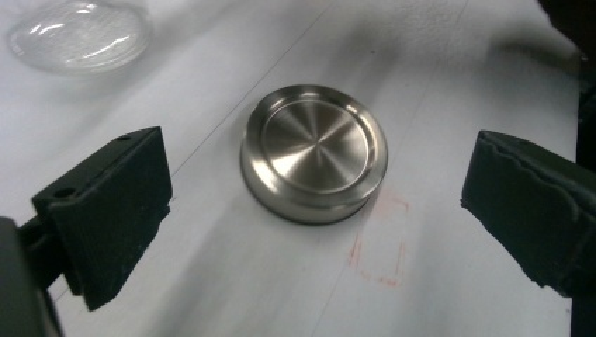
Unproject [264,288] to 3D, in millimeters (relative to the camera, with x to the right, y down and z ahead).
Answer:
(-14, 51, 130)

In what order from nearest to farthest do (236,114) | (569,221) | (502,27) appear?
(569,221), (236,114), (502,27)

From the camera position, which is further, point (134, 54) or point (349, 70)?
point (349, 70)

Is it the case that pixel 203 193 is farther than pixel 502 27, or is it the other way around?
pixel 502 27

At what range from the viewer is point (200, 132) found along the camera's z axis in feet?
0.525

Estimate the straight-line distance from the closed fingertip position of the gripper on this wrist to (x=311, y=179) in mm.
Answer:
34

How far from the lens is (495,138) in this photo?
0.078 m

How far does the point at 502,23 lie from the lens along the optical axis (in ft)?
0.866

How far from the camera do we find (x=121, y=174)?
66 millimetres

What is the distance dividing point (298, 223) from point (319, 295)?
3.3 cm

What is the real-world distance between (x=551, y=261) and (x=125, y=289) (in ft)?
0.453

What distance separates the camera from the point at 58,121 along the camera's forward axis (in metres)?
0.150

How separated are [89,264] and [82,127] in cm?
12.1

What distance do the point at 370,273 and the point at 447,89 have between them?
143mm

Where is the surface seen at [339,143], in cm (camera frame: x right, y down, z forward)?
(2.0, -1.2, 15.2)

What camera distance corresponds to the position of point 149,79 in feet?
0.560

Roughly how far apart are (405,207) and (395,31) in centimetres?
14.3

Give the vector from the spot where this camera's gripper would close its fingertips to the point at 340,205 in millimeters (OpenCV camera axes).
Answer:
(15, 22, 32)

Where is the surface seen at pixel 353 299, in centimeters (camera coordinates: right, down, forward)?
(2.4, 5.8, 13.4)

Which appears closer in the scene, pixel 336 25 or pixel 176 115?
pixel 176 115

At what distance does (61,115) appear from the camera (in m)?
0.151

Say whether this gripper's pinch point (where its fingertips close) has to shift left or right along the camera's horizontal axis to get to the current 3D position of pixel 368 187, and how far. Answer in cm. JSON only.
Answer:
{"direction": "right", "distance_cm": 2.9}

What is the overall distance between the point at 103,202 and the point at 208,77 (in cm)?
13.2

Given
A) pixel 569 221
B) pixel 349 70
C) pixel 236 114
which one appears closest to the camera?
pixel 569 221

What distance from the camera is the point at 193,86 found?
17.3cm

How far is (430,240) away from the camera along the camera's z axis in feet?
0.506

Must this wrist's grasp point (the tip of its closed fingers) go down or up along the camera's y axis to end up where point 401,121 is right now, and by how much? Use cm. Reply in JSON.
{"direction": "up", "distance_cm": 2.5}
